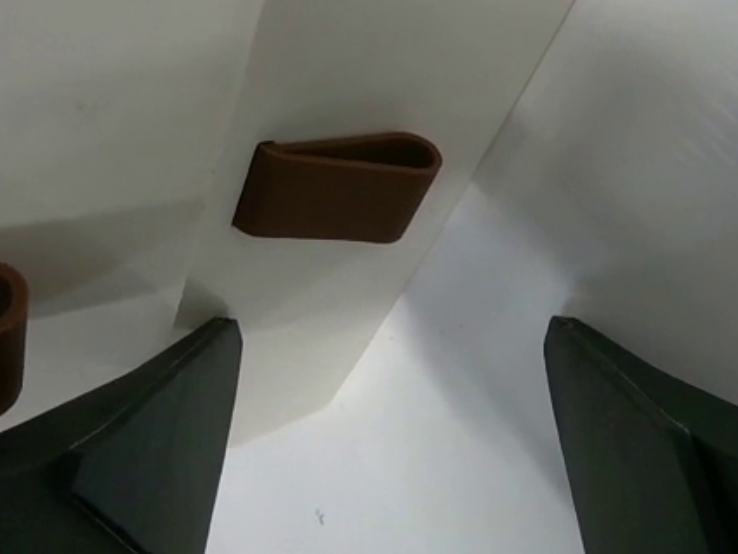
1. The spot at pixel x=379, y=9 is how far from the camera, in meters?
0.100 meters
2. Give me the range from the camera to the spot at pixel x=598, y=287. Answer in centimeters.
13.3 centimeters
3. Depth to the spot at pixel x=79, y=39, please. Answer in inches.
3.0 inches
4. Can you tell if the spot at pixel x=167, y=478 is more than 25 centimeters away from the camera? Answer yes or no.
No
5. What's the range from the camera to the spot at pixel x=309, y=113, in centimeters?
11.0 centimeters
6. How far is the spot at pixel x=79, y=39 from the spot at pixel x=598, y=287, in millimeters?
100 millimeters
